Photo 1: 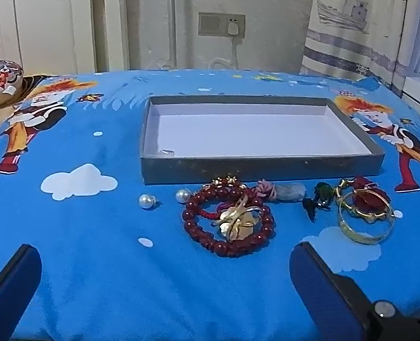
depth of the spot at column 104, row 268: 214 mm
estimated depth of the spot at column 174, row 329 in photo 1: 179 mm
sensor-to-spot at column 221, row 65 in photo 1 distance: 1111 mm
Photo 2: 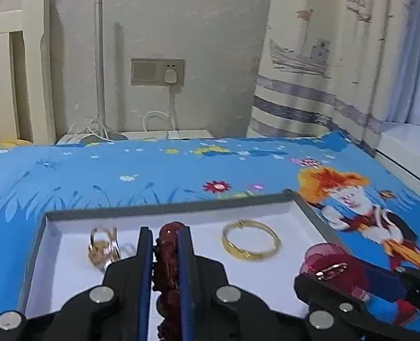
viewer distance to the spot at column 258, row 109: 805 mm
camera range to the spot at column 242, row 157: 512 mm
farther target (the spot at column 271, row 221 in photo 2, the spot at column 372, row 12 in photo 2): the spot at column 372, row 12 in photo 2
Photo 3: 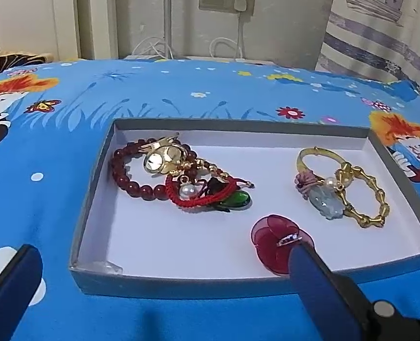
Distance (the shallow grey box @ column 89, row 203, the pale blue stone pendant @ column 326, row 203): 190 mm
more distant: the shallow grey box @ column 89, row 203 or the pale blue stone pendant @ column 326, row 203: the pale blue stone pendant
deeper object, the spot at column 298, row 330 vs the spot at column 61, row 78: the spot at column 61, row 78
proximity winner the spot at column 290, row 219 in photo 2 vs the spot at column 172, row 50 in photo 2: the spot at column 290, row 219 in photo 2
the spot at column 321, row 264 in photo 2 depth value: 176 mm
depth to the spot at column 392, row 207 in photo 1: 294 mm
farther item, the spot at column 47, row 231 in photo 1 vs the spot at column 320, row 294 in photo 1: the spot at column 47, row 231 in photo 1
